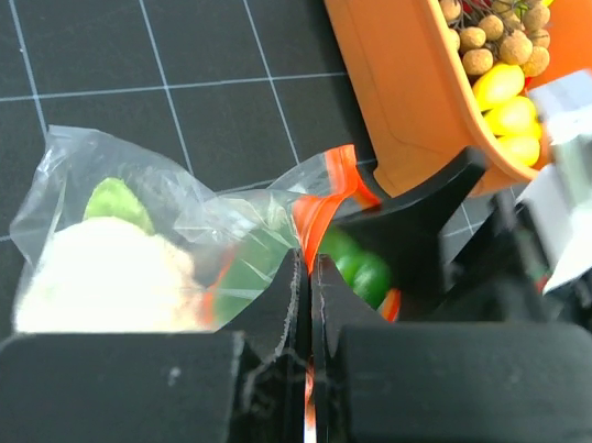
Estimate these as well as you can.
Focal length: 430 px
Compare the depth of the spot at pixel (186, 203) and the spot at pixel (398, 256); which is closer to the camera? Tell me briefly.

Closer: the spot at pixel (398, 256)

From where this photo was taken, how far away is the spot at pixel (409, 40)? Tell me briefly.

About 36.5 cm from the camera.

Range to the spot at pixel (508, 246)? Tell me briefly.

Its depth is about 16.9 cm.

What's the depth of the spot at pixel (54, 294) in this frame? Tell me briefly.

It's roughly 31.2 cm from the lens.

